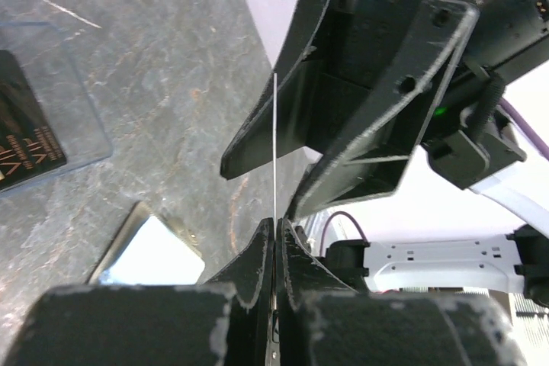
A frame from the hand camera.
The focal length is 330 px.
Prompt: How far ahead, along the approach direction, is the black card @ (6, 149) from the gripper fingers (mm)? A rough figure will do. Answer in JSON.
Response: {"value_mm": 78}

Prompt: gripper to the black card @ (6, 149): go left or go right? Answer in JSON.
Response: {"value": "left"}

